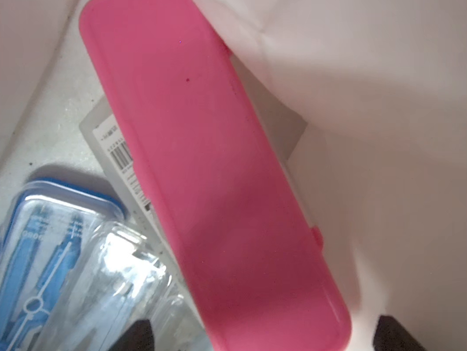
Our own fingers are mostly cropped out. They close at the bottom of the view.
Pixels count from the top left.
lateral correction for the pink case at x=207, y=186 = Left.
remaining stroke from the fingertips to the pink case at x=207, y=186 = 24 mm.
